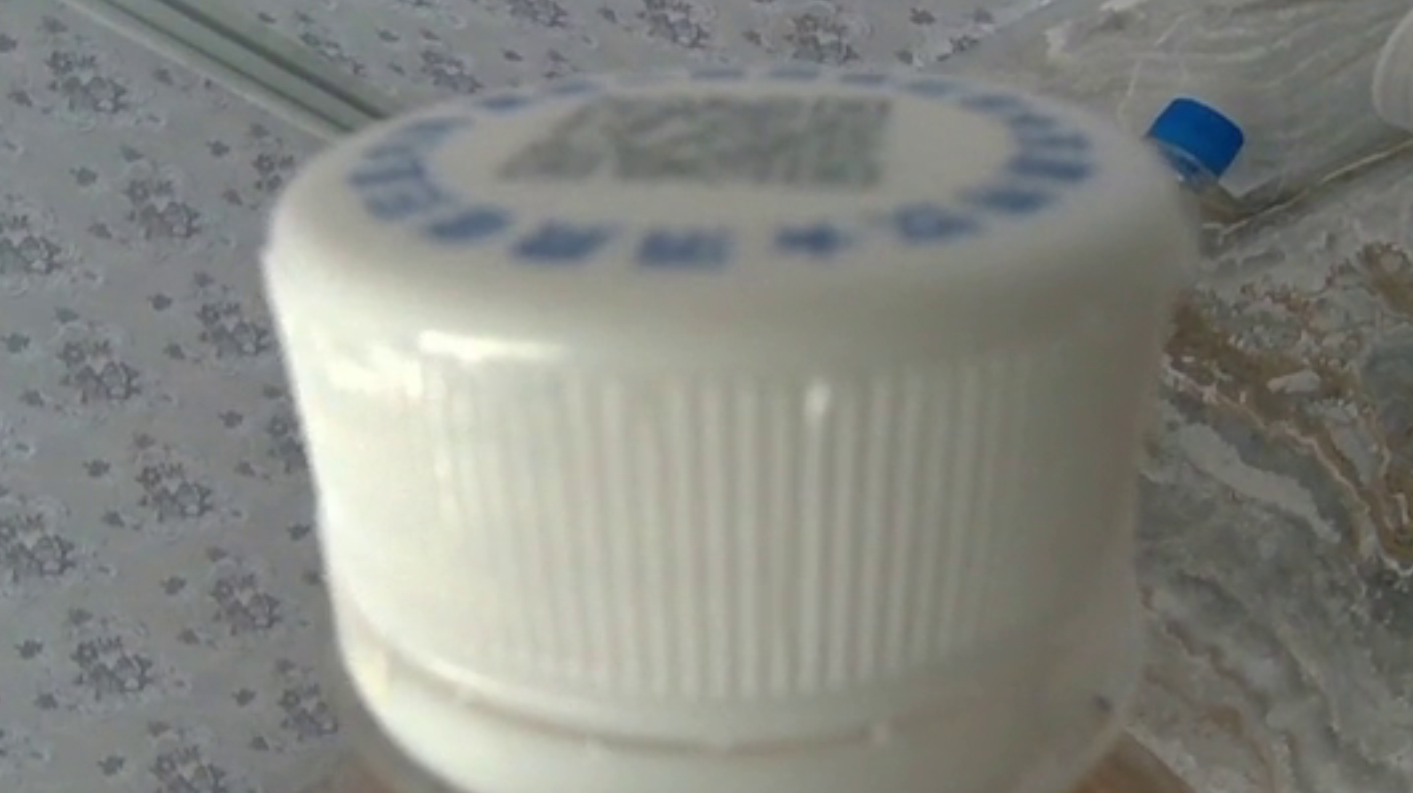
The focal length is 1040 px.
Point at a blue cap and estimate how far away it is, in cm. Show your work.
Position in the image: (1196, 137)
Edge pixels: (1163, 111), (1236, 155)
Span in the image = √((1236 − 1163)² + (155 − 111)²) = 85 px
Real span ≈ 2.9 cm
Distance = focal length × real span / span in the image = 1040 × 2.9 / 85 = 35.5 cm
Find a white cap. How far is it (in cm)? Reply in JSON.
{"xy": [730, 395], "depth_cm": 5.2}
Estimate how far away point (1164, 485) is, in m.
0.37
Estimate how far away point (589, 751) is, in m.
0.06
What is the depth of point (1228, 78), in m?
0.40
